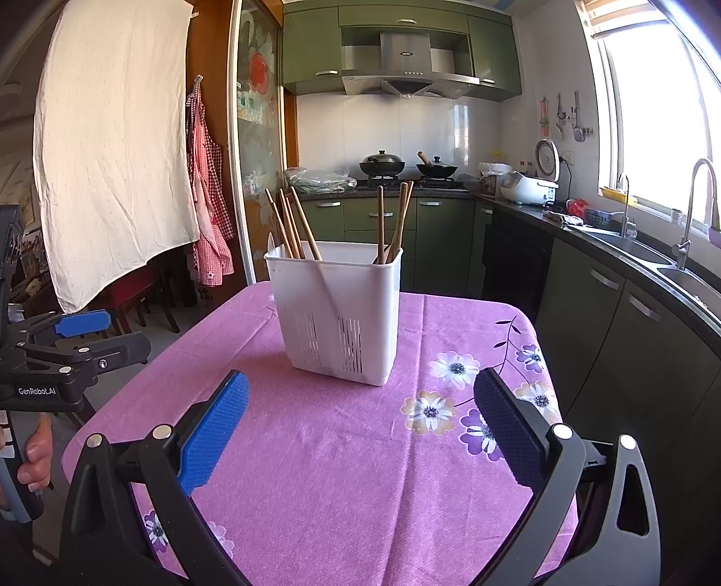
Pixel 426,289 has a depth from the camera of 196.8 cm.
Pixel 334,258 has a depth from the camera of 32.4 cm.
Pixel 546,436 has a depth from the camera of 6.2 cm.
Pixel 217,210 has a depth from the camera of 115.6 cm.
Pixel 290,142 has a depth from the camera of 186.7 cm.
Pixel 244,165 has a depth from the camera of 122.0 cm.
